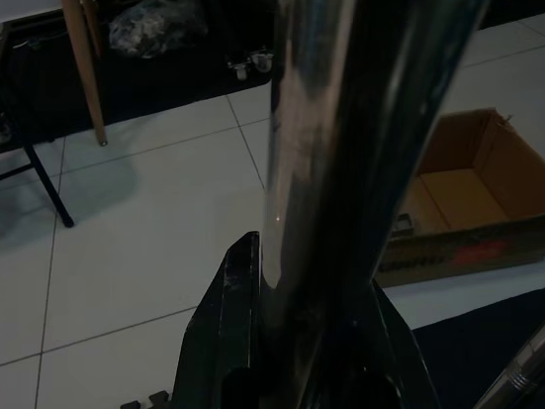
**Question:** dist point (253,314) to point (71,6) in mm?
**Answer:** 1238mm

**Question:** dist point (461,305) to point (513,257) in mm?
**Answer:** 152mm

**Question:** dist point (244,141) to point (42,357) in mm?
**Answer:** 769mm

